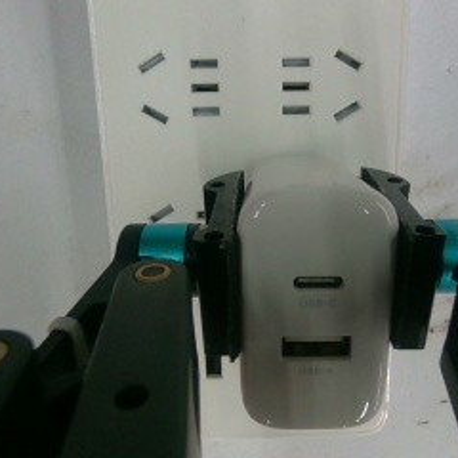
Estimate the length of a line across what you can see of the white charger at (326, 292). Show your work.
Actual span ≈ 3.1 cm
Opposite edges: (243, 292), (392, 292)
Apparent span = 392 - 243 = 149 px
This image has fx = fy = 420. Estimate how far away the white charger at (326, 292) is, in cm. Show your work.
Depth = focal length * actual span / apparent span = 420 * 3.1 / 149 = 8.7 cm
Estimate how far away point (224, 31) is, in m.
0.112
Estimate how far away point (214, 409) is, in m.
0.135
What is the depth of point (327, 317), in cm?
8.6
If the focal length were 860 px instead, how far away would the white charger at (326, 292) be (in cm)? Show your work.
Depth = focal length * actual span / apparent span = 860 * 3.1 / 149 = 17.9 cm
